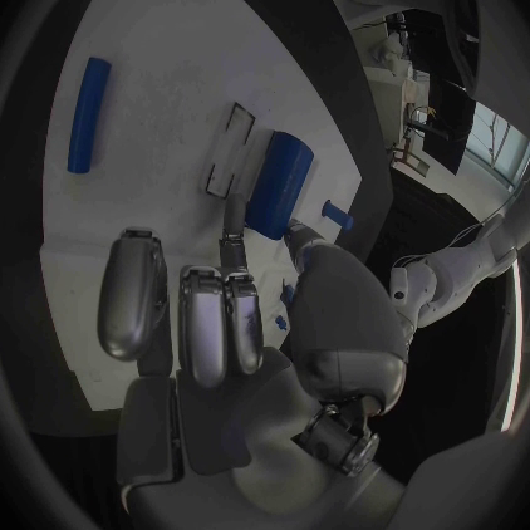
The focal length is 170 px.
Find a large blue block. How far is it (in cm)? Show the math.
Position in the image: (279, 183)
Edge pixels: (257, 178), (299, 193)
Size in pixels = √((299 − 257)² + (193 − 178)²) = 45 px
Physical size ≈ 3.4 cm
Distance = focal length × physical size ÷ size in pixels = 170 × 3.4 ÷ 45 = 12.8 cm
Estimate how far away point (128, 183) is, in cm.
8.6
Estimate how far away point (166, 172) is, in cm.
10.0
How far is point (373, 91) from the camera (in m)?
0.821
